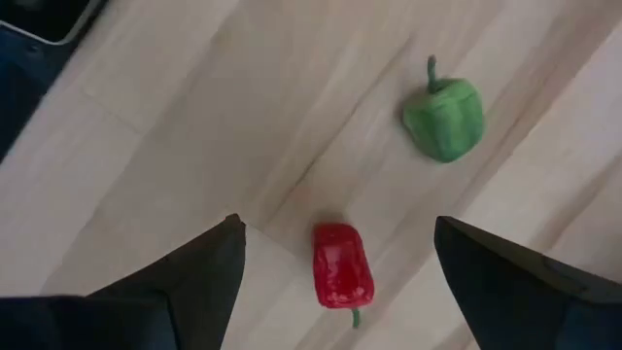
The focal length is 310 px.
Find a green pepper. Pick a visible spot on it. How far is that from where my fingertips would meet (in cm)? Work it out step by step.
Where the fingertips would meet: pixel (343, 229), depth ≈ 10.9 cm
Green pepper: pixel (443, 115), depth ≈ 12.1 cm
Ahead = object depth - fingertip depth = 12.1 - 10.9 = 1.2 cm
Right of the fingertips ≈ 4.0 cm
Down from the fingertips ≈ -4.2 cm
Straight-line distance = √(ahead² + right² + down²) = √(1.2² + 4.0² + (-4.2)²) = 5.9 cm
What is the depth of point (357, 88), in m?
0.141
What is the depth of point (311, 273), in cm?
15.1
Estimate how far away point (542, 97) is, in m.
0.145
